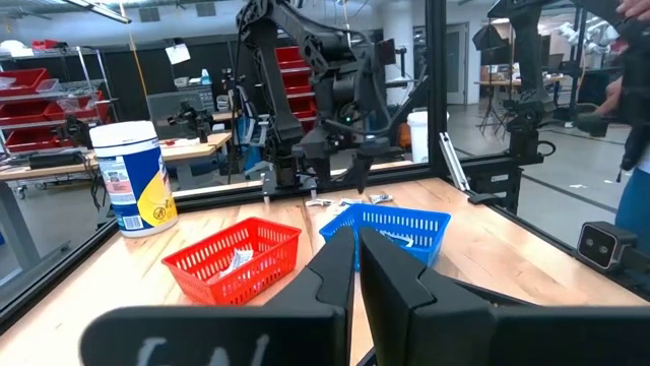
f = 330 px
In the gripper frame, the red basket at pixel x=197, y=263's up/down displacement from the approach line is 19.3 centimeters down.
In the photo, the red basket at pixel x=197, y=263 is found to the left of the gripper.
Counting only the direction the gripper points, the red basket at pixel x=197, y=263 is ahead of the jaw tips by 28.1 centimeters.
